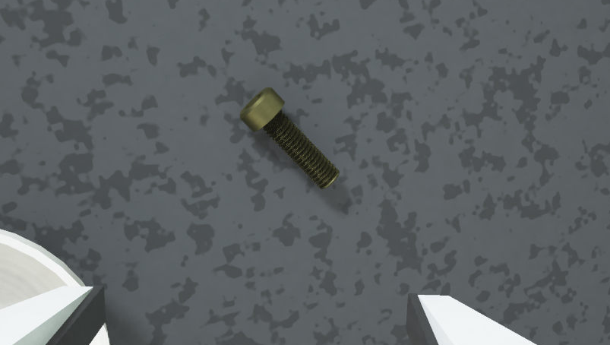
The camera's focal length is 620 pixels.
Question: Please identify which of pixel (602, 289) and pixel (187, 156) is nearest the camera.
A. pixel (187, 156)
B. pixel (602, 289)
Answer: A. pixel (187, 156)

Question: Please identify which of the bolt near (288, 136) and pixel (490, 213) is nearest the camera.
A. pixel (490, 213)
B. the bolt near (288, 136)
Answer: B. the bolt near (288, 136)

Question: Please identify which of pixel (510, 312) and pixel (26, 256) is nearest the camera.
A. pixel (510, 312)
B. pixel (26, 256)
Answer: B. pixel (26, 256)

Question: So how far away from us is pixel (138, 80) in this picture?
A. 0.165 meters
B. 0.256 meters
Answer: B. 0.256 meters

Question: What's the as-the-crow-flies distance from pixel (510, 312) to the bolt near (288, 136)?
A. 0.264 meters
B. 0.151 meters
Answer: B. 0.151 meters

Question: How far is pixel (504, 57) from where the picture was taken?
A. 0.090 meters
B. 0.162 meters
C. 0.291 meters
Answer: C. 0.291 meters

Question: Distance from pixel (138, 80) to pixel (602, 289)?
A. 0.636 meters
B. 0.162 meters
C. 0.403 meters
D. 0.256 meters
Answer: D. 0.256 meters

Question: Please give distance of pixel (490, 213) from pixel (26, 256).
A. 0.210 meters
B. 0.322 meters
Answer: A. 0.210 meters

